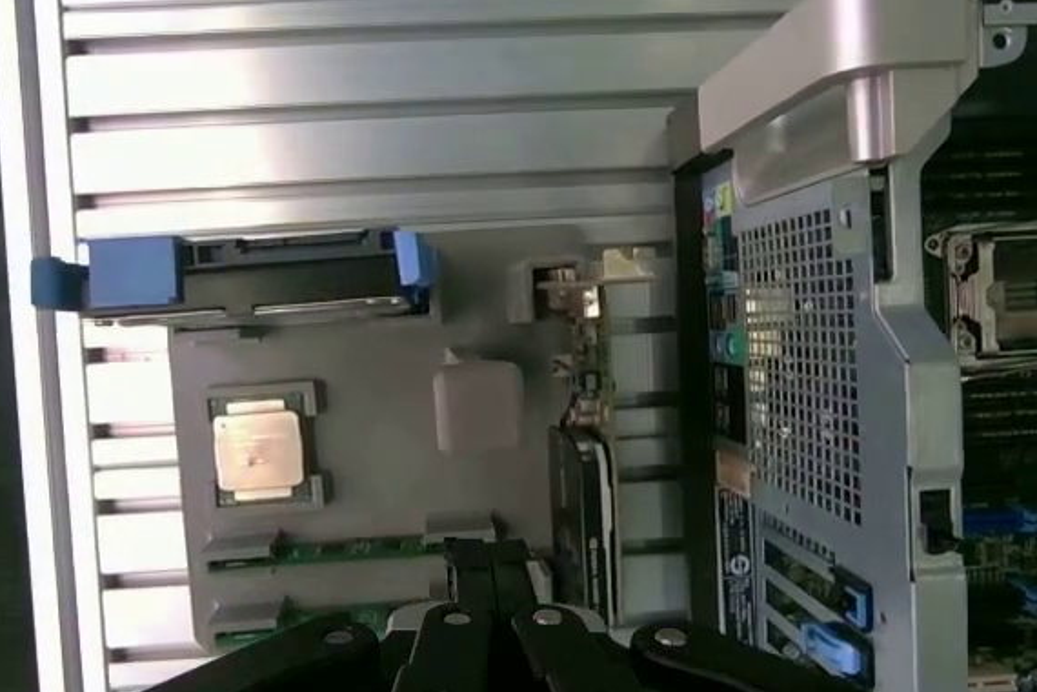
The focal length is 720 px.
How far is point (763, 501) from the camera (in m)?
0.318
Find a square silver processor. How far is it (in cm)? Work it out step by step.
Pixel: (259, 443)
Opposite edges: (255, 405), (262, 497)
Span in the image = sqrt((262 - 255)**2 + (497 - 405)**2) = 92 px
Physical span ~ 4.7 cm
Depth = focal length * physical span / span in the image = 720 * 4.7 / 92 = 36.8 cm
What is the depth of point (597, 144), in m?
0.379
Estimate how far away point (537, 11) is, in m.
0.377
